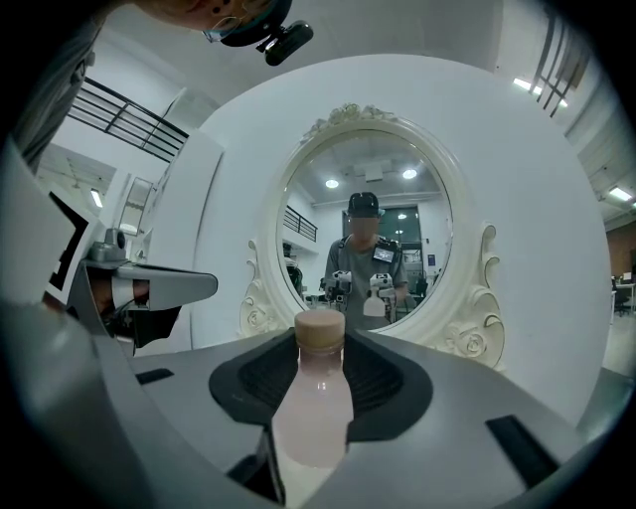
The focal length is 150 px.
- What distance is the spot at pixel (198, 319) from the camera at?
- The spot at pixel (198, 319) sits about 58.9 cm away.
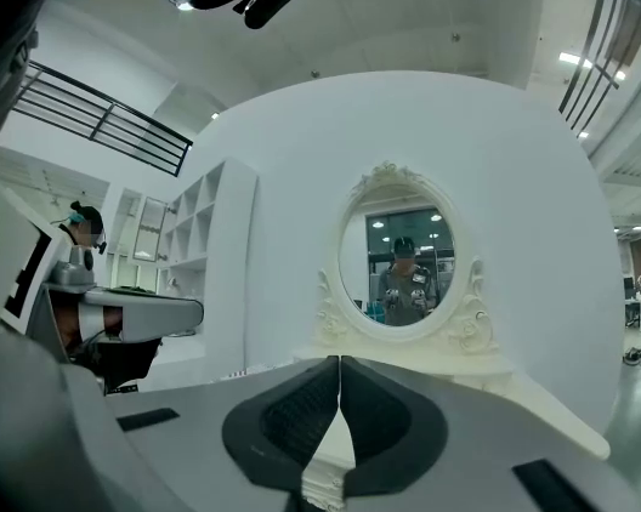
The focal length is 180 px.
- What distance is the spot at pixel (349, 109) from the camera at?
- The spot at pixel (349, 109) sits about 93.7 cm away.
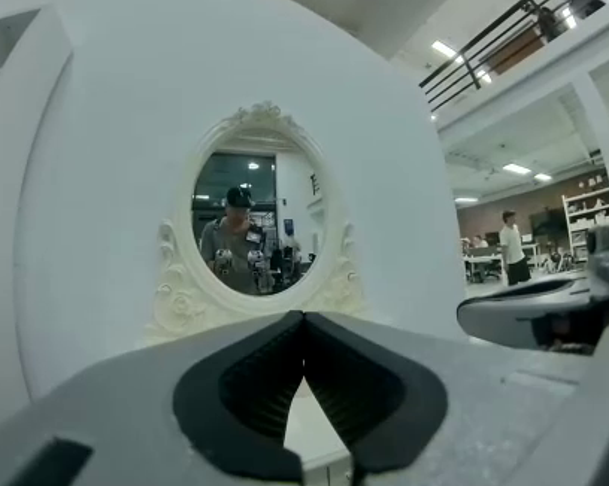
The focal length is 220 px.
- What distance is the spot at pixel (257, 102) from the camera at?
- The spot at pixel (257, 102) sits about 71.3 cm away.
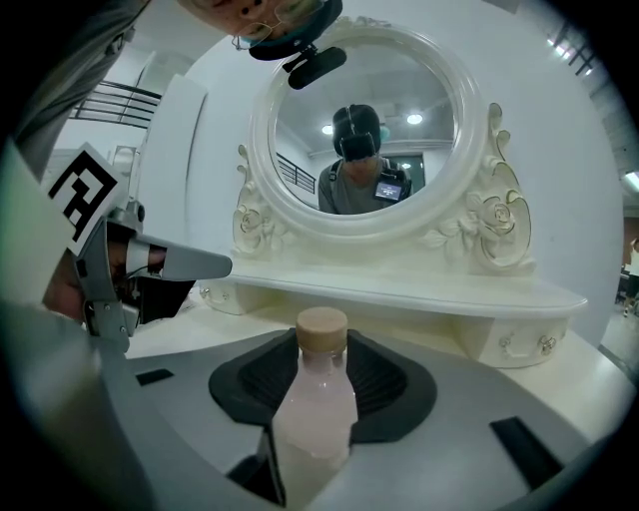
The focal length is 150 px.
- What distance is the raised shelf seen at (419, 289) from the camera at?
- The raised shelf seen at (419, 289) sits about 15.3 cm away.
